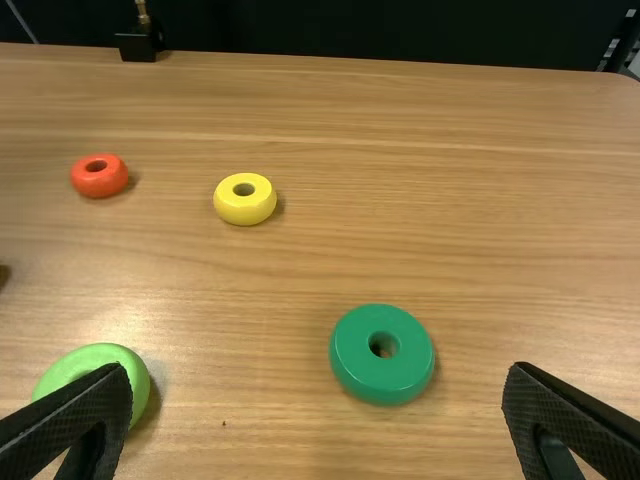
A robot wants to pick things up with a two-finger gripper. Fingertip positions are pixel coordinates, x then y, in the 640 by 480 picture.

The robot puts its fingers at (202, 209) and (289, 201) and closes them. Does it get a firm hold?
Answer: Yes

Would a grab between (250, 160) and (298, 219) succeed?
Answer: No

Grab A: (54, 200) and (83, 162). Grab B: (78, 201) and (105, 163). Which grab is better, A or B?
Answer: B

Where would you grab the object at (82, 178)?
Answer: [[61, 194], [141, 171]]

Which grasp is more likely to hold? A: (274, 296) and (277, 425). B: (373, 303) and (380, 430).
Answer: B

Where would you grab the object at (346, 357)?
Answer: [[314, 336], [448, 386]]

